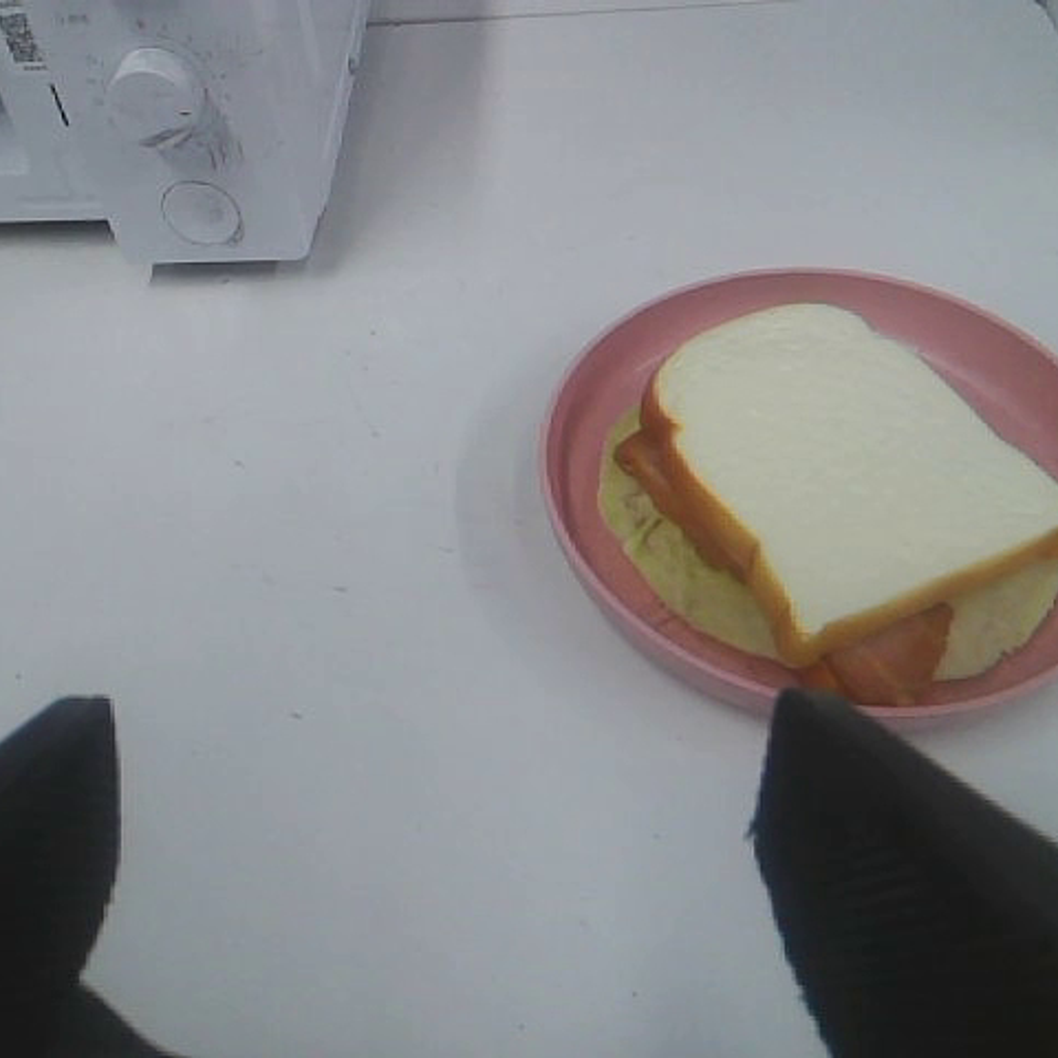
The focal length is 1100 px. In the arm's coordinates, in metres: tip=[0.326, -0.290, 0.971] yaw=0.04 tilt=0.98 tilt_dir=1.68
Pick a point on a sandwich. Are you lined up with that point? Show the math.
Sandwich: pixel (807, 494)
Spot straight below the gripper: below the picture
Gap right in the picture ≈ 0.110 m
Gap up in the picture ≈ 0.168 m
Picture right, in the arm's axes = (cos(yaw), sin(yaw)) = (cos(0.04), sin(0.04)) = (0.999, 0.040)
Picture up, in the arm's axes = (-sin(yaw), cos(yaw)) = (-0.040, 0.999)
Move = gap right * picture right + gap up * picture up = 0.110 * (0.999, 0.040) + 0.168 * (-0.040, 0.999) = (0.103, 0.172) m
Goal = tip + move = (0.326, -0.290) + (0.103, 0.172) = (0.429, -0.118) m
Distance to move = sqrt(0.103^2 + 0.172^2) = 0.200 m
Lined up (within 0.02 m)? 0.200 >= 0.02, so no
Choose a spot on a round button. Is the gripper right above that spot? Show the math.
Round button: pixel (201, 210)
Spot straight below the gripper: below the picture
Gap right in the picture ≈ -0.123 m
Gap up in the picture ≈ 0.356 m
Picture right, in the arm's axes = (cos(yaw), sin(yaw)) = (cos(0.04), sin(0.04)) = (0.999, 0.040)
Picture up, in the arm's axes = (-sin(yaw), cos(yaw)) = (-0.040, 0.999)
Move = gap right * picture right + gap up * picture up = -0.123 * (0.999, 0.040) + 0.356 * (-0.040, 0.999) = (-0.137, 0.351) m
Goal = tip + move = (0.326, -0.290) + (-0.137, 0.351) = (0.189, 0.061) m
Distance to move = sqrt((-0.137)^2 + 0.351^2) = 0.377 m
Lined up (within 0.02 m)? 0.377 >= 0.02, so no
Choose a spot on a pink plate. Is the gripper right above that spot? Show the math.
Pink plate: pixel (1019, 386)
Spot straight below the gripper: below the picture
Gap right in the picture ≈ 0.213 m
Gap up in the picture ≈ 0.239 m
Picture right, in the arm's axes = (cos(yaw), sin(yaw)) = (cos(0.04), sin(0.04)) = (0.999, 0.040)
Picture up, in the arm's axes = (-sin(yaw), cos(yaw)) = (-0.040, 0.999)
Move = gap right * picture right + gap up * picture up = 0.213 * (0.999, 0.040) + 0.239 * (-0.040, 0.999) = (0.203, 0.247) m
Goal = tip + move = (0.326, -0.290) + (0.203, 0.247) = (0.529, -0.043) m
Distance to move = sqrt(0.203^2 + 0.247^2) = 0.320 m
Lined up (within 0.02 m)? 0.320 >= 0.02, so no
